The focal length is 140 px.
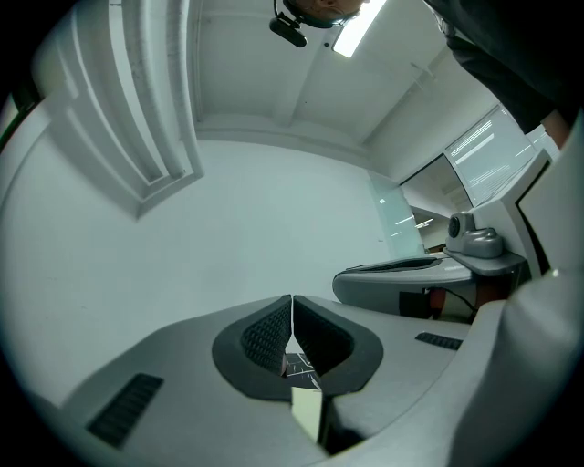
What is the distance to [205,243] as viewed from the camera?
0.896m

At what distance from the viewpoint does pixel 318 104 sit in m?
1.686

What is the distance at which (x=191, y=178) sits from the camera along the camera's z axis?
40.17 inches

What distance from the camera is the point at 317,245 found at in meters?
1.162

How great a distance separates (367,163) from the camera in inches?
86.18

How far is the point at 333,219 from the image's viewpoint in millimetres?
1312

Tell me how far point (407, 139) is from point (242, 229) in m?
3.195

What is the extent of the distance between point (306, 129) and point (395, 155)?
1.820 m

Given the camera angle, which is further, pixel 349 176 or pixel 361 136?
pixel 361 136

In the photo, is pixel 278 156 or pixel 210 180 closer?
pixel 210 180

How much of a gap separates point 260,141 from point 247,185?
0.889 m

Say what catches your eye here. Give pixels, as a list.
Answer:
- sheet (308, 415)

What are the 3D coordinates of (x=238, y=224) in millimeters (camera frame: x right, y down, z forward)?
(-420, -54, 1020)

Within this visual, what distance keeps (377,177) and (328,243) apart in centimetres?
153.6

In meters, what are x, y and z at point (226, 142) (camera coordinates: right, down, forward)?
(-0.725, -0.976, 1.268)

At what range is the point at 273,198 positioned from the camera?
1.189 m

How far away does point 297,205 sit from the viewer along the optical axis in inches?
48.71
